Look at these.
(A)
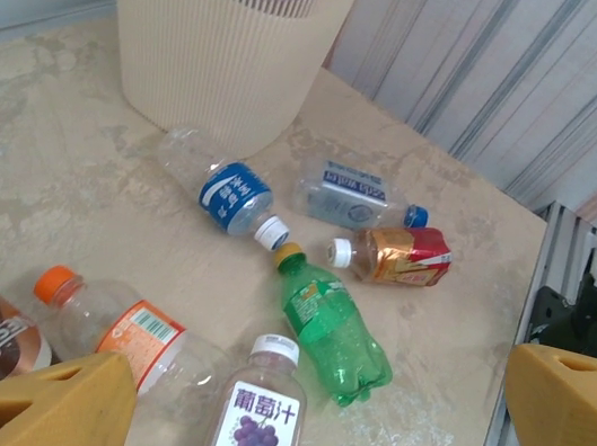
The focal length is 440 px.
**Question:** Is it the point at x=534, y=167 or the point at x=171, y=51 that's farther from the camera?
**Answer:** the point at x=534, y=167

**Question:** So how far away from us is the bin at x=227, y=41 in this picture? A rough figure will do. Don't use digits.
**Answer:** forty-one centimetres

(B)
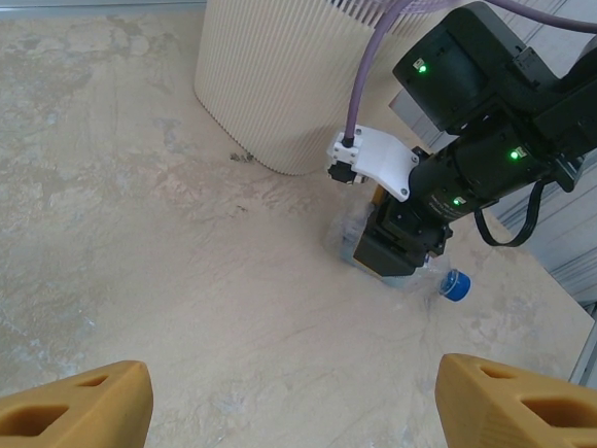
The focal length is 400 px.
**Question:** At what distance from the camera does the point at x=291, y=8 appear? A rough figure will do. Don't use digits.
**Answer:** thirty-three centimetres

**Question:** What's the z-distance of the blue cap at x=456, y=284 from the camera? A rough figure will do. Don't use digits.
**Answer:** forty-four centimetres

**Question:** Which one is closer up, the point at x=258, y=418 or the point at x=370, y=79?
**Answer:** the point at x=258, y=418

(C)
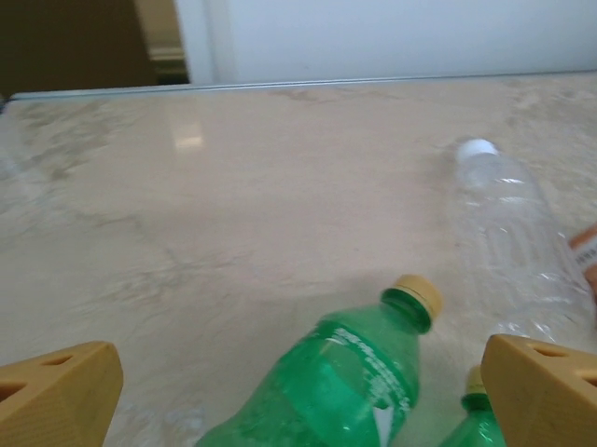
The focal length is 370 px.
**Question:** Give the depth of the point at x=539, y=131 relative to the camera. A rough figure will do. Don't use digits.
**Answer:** thirty-eight centimetres

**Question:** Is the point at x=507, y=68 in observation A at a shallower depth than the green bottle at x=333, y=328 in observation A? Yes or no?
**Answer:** no

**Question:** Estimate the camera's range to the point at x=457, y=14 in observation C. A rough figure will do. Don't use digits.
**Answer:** fifty centimetres

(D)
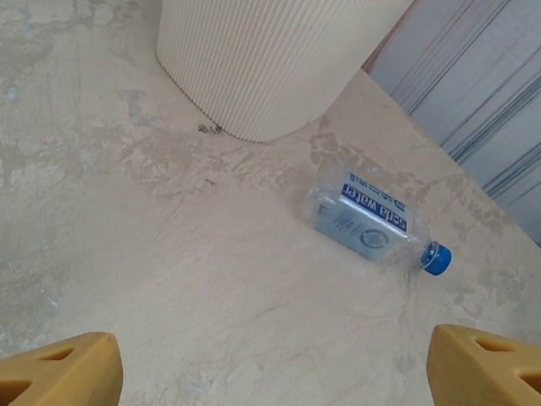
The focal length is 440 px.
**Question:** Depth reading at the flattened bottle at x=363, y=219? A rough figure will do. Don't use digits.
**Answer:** forty-two centimetres

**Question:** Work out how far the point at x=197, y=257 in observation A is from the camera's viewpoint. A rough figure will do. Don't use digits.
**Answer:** forty-four centimetres

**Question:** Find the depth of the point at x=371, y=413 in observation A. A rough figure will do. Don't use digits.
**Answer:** forty centimetres

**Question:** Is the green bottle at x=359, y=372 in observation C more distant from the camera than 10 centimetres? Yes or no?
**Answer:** yes

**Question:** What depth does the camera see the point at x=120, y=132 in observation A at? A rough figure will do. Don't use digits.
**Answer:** fifty-one centimetres

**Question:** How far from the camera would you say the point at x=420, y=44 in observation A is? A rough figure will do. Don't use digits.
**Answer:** seventy centimetres

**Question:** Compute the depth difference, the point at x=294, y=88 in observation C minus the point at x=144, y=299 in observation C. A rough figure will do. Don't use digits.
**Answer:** nineteen centimetres

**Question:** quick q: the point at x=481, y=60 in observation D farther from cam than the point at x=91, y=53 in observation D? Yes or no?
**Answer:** yes

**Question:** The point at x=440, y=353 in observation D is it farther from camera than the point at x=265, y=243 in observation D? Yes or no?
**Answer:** no

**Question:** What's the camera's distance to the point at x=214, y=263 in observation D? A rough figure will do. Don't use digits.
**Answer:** thirty-nine centimetres

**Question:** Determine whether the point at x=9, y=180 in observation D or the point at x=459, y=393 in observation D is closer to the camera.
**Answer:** the point at x=459, y=393 in observation D

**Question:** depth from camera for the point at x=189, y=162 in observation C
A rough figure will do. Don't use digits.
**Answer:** thirty-four centimetres

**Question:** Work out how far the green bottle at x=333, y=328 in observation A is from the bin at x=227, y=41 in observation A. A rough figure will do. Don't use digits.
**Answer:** twenty-eight centimetres

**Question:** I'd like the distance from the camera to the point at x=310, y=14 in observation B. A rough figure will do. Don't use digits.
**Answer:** thirty-three centimetres

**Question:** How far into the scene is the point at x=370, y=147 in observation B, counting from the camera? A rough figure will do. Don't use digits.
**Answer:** thirty-four centimetres

